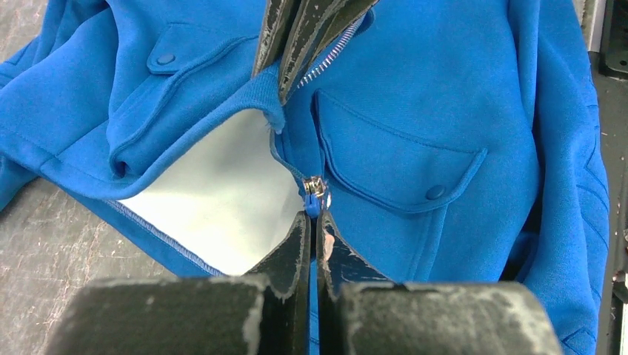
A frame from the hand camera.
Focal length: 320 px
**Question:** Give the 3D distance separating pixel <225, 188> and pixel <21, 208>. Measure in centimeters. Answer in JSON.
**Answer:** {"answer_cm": 21.2}

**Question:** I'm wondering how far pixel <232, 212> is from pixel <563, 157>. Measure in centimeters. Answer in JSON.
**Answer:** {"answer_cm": 26.6}

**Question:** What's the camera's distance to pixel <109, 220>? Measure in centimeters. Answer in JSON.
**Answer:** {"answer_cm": 29.8}

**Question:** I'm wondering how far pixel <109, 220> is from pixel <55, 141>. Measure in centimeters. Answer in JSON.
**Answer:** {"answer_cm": 8.1}

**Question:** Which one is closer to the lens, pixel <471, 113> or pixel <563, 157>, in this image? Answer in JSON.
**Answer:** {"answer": "pixel <563, 157>"}

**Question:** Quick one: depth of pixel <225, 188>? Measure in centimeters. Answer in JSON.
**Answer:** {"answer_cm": 29.8}

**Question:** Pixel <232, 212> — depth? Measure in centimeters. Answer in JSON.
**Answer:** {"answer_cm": 29.2}

